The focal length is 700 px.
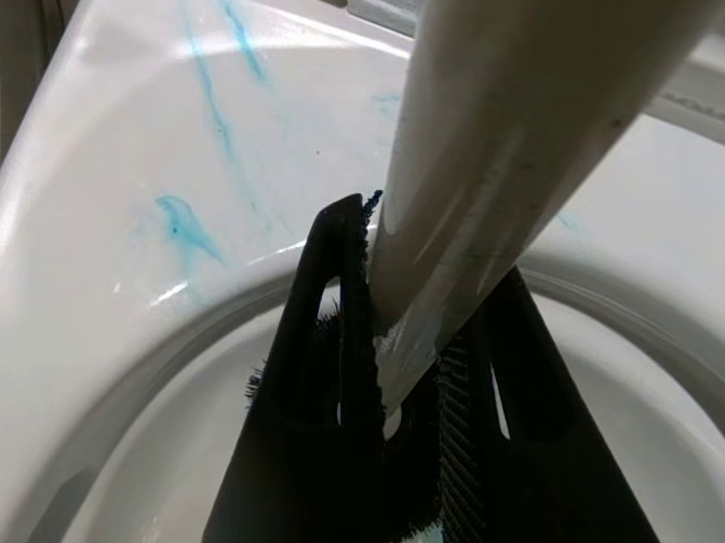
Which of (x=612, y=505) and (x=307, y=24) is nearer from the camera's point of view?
(x=612, y=505)

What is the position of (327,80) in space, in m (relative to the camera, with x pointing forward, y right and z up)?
(0.224, -0.011, 0.062)

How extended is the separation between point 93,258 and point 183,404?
0.279 ft

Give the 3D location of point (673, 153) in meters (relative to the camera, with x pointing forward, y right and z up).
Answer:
(0.215, 0.095, 0.036)

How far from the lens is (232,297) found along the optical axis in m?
0.226

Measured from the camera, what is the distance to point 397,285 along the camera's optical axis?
0.288ft

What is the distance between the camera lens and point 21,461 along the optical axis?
21.2 centimetres

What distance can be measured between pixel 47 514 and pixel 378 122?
0.171 meters

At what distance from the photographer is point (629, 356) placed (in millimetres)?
275

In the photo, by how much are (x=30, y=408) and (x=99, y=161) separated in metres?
0.082

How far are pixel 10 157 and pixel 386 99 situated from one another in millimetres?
128

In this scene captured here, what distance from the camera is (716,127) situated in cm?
20.9

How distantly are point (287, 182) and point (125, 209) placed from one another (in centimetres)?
5.4

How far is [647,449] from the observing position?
0.968 ft

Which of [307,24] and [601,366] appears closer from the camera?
[307,24]

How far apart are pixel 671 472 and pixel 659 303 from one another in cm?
10.8

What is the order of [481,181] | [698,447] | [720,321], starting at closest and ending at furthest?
1. [481,181]
2. [720,321]
3. [698,447]

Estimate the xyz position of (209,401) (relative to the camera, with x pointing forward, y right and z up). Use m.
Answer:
(0.293, -0.065, -0.055)

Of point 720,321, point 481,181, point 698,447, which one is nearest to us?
point 481,181

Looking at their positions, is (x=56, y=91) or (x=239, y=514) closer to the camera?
(x=239, y=514)

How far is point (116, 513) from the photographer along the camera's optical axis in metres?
0.278

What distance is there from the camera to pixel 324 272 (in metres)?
0.106

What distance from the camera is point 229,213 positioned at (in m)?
0.221
